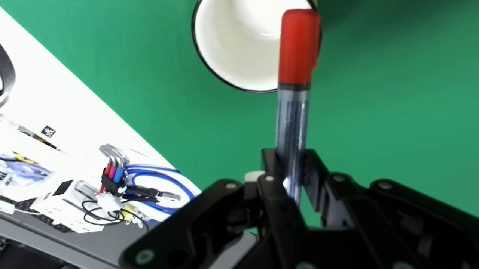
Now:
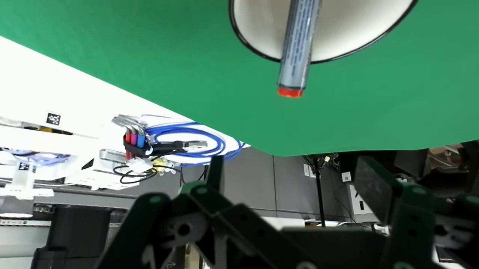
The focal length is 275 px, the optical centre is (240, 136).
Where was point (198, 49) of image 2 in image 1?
[185, 88]
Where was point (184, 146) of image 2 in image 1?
[157, 195]
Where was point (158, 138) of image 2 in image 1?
[136, 180]
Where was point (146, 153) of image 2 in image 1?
[118, 190]
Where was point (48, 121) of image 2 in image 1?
[42, 131]
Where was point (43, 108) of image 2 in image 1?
[44, 118]
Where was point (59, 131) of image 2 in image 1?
[49, 144]
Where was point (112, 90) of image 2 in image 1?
[108, 115]
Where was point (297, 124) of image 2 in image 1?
hidden
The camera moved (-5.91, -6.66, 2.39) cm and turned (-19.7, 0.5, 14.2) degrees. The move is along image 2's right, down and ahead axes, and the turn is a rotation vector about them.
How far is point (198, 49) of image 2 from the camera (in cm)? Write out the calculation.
Same point in image 1: (185, 88)
Lens distortion: small
Without the rotation = (185, 88) rotated by (19.7, -0.5, -14.2) degrees = (152, -1)
Disparity in y = -1 - 49 = -50 px
Pixels from centre = -1 - 136 = -137 px
Depth = (focal length · move down - pixels from centre · move ahead) / disparity = (275 · (-6.66) - (-137) · 2.39) / (-50) = (-1831.5 - (-327.43)) / (-50) = -1504.07 / (-50) = 30.1 cm
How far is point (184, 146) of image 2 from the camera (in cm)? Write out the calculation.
Same point in image 1: (157, 195)
Lens distortion: small
Without the rotation = (157, 195) rotated by (19.7, -0.5, -14.2) degrees = (162, 119)
Disparity in y = 119 - 146 = -27 px
Pixels from centre = 119 - 136 = -17 px
Depth = (focal length · move down - pixels from centre · move ahead) / disparity = (275 · (-6.66) - (-17) · 2.39) / (-27) = (-1831.5 - (-40.63)) / (-27) = -1790.87 / (-27) = 66.3 cm
